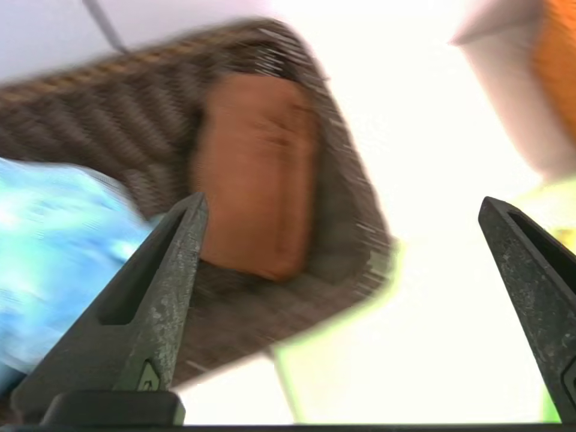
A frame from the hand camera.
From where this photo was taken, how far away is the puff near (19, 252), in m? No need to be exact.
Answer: 0.21 m.
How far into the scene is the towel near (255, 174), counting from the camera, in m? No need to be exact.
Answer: 0.25 m.
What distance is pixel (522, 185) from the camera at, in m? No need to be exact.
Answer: 0.34 m.
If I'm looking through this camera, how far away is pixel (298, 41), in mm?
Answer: 250 mm.
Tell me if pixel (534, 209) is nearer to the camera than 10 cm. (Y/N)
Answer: N.
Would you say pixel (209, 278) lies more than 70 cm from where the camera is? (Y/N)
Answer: N.
